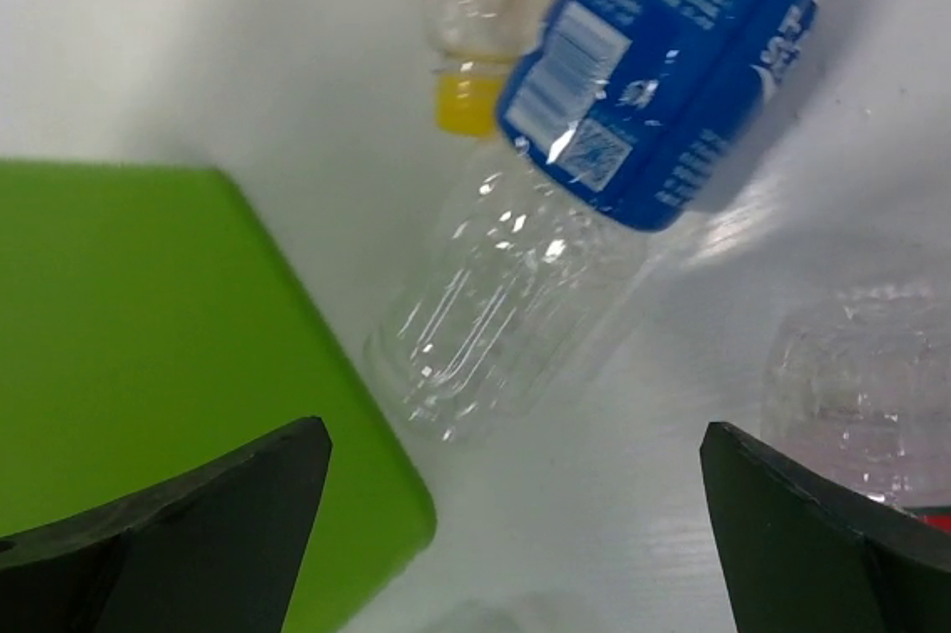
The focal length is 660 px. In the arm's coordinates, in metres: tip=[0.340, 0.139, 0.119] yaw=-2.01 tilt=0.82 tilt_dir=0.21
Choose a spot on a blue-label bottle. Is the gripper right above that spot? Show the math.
Blue-label bottle: at (657, 74)
Where the gripper would land: (678, 348)
Error right in the image ≈ 0.015 m (as if seen from straight overhead; perspective puts the point's pixel left of the landing spot)
Error up in the image ≈ 0.080 m
Image right, in the arm's axes = (cos(yaw), sin(yaw)) = (cos(-2.01), sin(-2.01)) = (-0.425, -0.905)
Image up, in the arm's axes = (-sin(yaw), cos(yaw)) = (0.905, -0.425)
Move = error right × image right + error up × image up = 0.015 × (-0.425, -0.905) + 0.080 × (0.905, -0.425) = (0.066, -0.048) m
Target = tip + move = (0.340, 0.139) + (0.066, -0.048) = (0.406, 0.091) m
Distance to move = √(0.066² + (-0.048)²) = 0.082 m
Lined up (within 0.02 m)? 0.082 ≥ 0.02, so no
